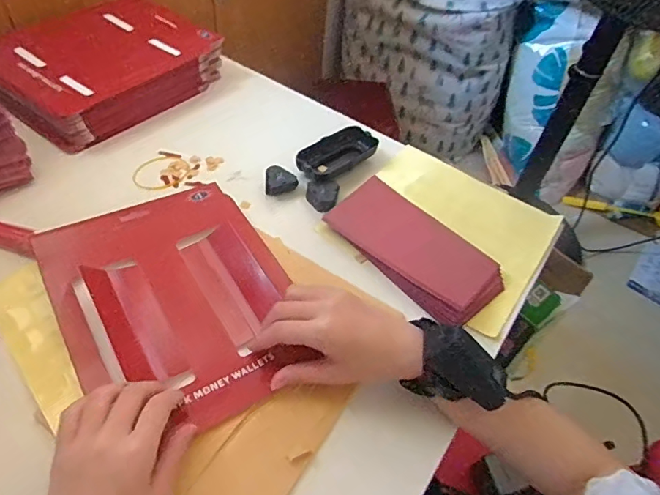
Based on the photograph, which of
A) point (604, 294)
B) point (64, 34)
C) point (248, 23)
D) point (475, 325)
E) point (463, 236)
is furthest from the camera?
point (248, 23)

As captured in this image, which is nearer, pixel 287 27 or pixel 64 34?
pixel 64 34

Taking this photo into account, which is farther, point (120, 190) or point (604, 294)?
point (604, 294)

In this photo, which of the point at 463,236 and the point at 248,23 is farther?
the point at 248,23

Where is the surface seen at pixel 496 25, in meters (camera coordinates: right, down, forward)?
(0.425, -0.565, 1.207)

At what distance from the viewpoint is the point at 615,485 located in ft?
1.20

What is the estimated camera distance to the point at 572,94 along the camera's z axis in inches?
40.59

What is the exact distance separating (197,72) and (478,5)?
2.807 feet

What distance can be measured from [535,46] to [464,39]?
0.617ft

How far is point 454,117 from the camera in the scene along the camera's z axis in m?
1.41

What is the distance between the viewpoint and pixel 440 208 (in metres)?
0.56

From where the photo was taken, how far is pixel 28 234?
1.515 ft

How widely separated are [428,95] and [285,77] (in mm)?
432

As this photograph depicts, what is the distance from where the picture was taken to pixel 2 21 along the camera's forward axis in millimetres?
642

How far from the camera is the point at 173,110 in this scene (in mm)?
653

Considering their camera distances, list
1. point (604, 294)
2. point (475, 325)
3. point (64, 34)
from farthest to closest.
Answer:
point (604, 294), point (64, 34), point (475, 325)

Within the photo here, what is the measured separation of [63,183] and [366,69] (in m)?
1.07

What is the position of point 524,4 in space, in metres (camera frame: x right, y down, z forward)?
(0.488, -0.611, 1.186)

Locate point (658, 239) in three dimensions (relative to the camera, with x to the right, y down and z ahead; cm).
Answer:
(94.5, -2.2, 135.9)

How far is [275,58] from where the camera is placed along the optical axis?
1.39 meters

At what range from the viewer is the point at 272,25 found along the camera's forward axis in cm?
133.3

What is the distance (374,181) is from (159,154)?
0.27 metres

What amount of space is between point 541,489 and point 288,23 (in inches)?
50.91
